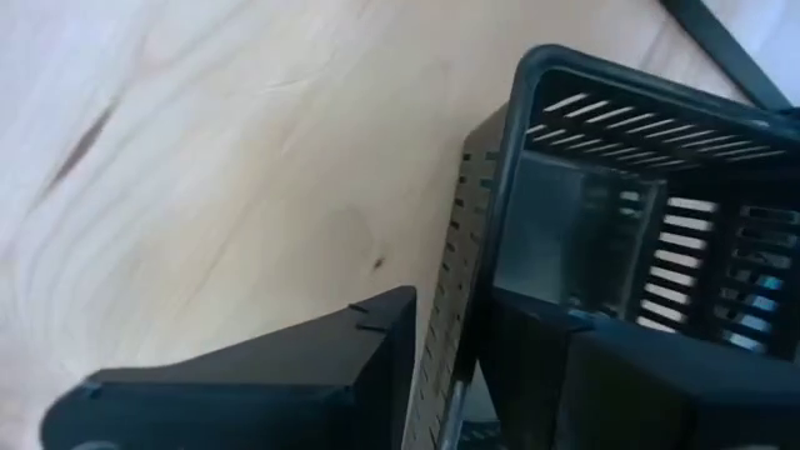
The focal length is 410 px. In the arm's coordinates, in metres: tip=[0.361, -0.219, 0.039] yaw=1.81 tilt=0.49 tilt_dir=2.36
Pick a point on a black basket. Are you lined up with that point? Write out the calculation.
Black basket: at (626, 216)
Going straight down, the gripper lands at: (382, 267)
Gap right in the picture ≈ 0.103 m
Gap up in the picture ≈ 0.017 m
Picture right, in the arm's axes = (cos(yaw), sin(yaw)) = (cos(1.81), sin(1.81)) = (-0.237, 0.972)
Picture up, in the arm's axes = (-sin(yaw), cos(yaw)) = (-0.972, -0.237)
Move = gap right · picture right + gap up · picture up = 0.103 · (-0.237, 0.972) + 0.017 · (-0.972, -0.237) = (-0.041, 0.096) m
New position = tip + move = (0.361, -0.219) + (-0.041, 0.096) = (0.320, -0.123) m
Length of the move = √((-0.041)² + 0.096²) = 0.104 m
Lined up (within 0.02 m)? 0.104 ≥ 0.02, so no
